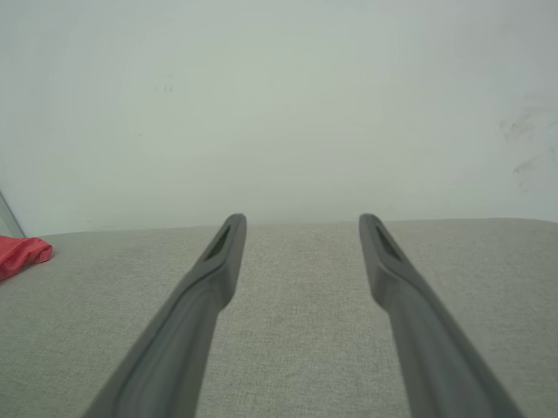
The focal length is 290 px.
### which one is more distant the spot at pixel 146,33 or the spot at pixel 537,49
spot at pixel 146,33

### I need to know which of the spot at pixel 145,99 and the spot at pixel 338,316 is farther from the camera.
spot at pixel 145,99

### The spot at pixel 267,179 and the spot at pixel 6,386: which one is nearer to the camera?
spot at pixel 6,386

